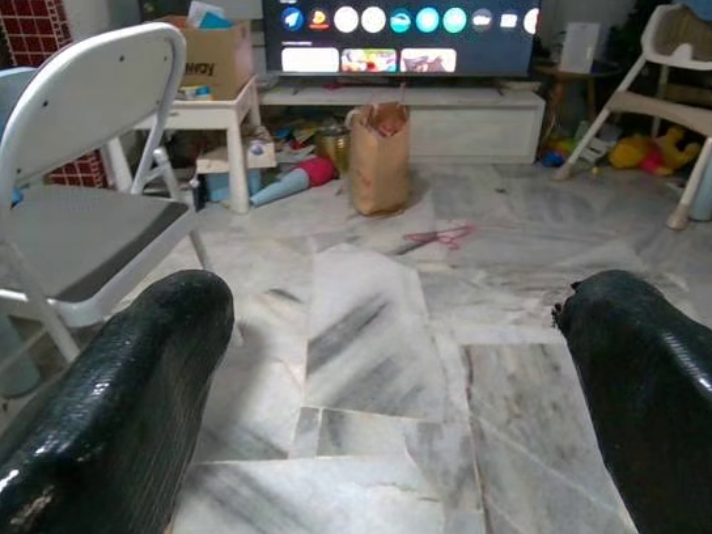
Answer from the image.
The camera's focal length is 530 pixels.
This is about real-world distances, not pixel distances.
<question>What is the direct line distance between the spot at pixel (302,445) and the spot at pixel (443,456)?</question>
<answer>Estimated: 0.276 m.</answer>
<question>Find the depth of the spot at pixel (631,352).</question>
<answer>Its depth is about 0.079 m.</answer>
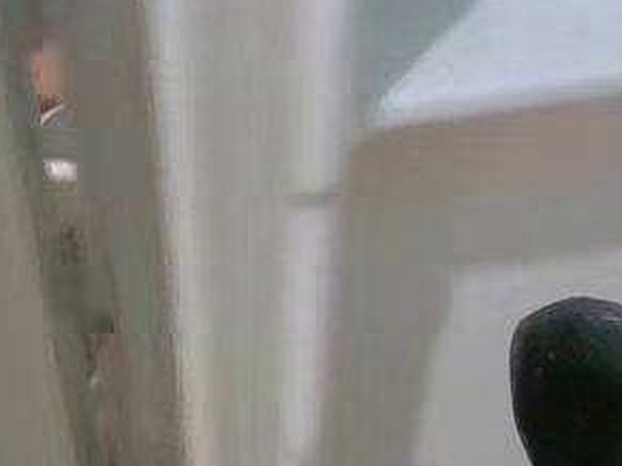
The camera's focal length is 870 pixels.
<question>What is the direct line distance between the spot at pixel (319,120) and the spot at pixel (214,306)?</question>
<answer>Estimated: 0.112 m.</answer>
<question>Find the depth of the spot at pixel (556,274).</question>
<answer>Its depth is about 0.366 m.</answer>
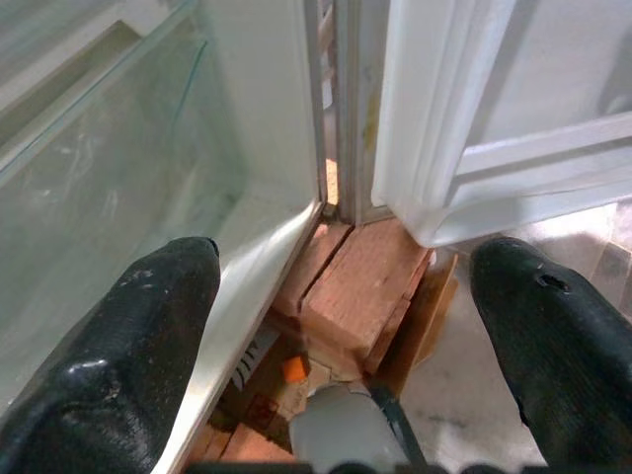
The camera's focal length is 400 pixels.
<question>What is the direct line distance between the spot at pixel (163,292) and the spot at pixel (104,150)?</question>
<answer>Estimated: 0.242 m.</answer>
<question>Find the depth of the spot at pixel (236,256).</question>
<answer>Its depth is about 0.412 m.</answer>
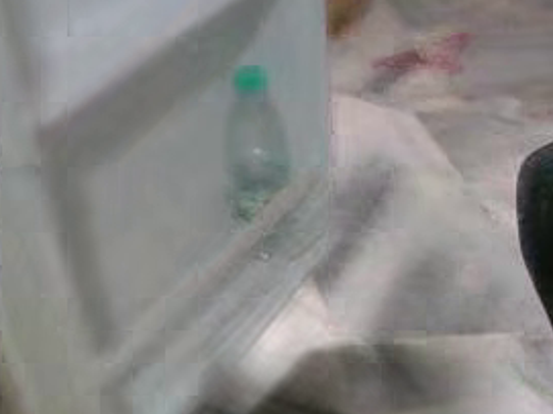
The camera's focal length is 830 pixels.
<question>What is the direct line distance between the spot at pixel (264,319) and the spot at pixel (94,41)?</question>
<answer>Estimated: 0.371 m.</answer>
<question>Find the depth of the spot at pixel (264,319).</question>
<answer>Its depth is about 0.866 m.</answer>
